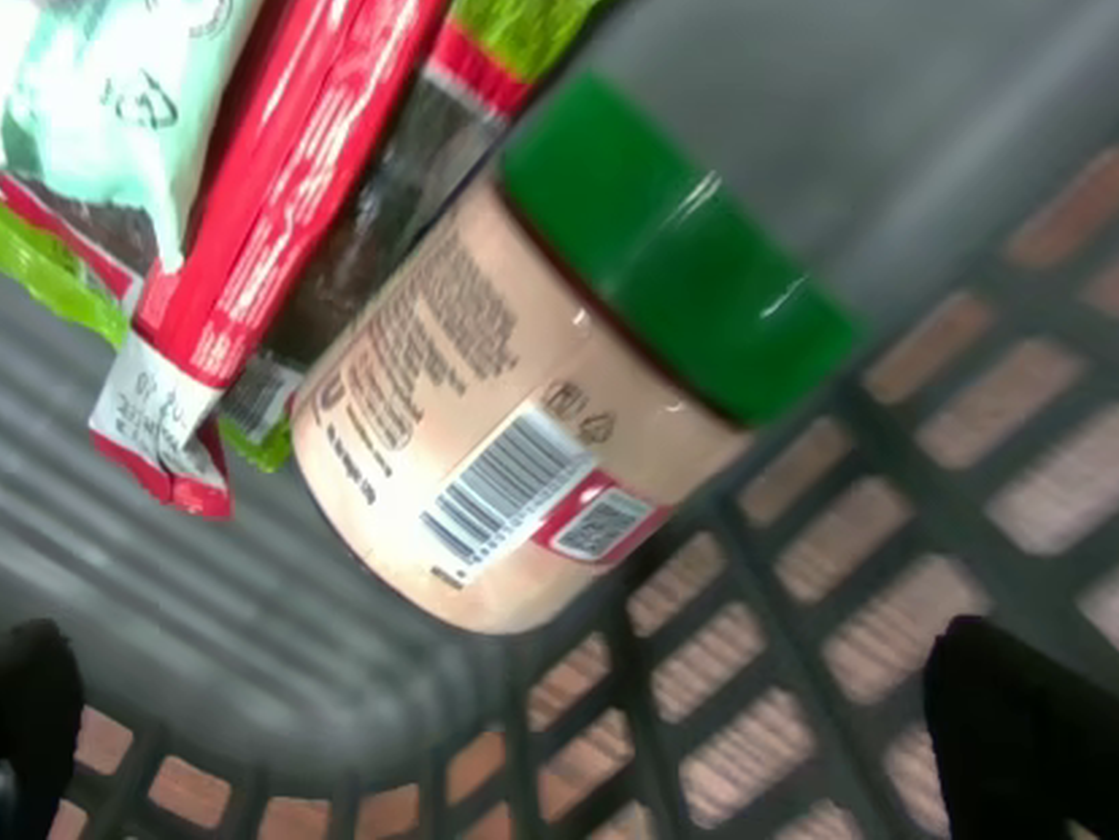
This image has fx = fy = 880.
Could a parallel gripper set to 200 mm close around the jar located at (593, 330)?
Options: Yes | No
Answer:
Yes
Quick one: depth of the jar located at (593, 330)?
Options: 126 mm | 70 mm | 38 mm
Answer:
126 mm
